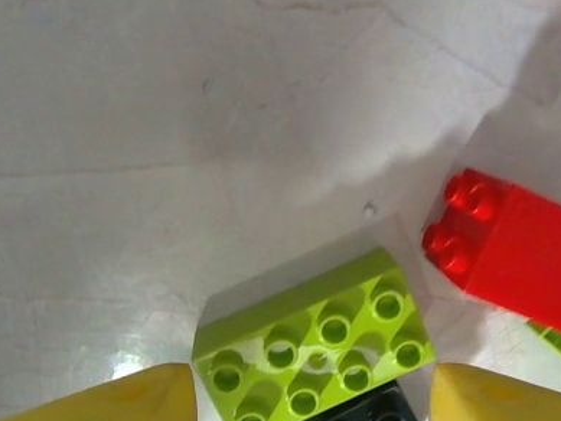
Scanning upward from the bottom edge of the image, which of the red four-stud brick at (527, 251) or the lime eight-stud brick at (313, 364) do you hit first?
The lime eight-stud brick

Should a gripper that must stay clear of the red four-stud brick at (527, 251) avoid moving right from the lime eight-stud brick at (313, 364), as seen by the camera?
Yes

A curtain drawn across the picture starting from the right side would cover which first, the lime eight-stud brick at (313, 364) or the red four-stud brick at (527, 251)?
The red four-stud brick

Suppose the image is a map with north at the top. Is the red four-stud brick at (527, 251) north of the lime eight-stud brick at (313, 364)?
Yes

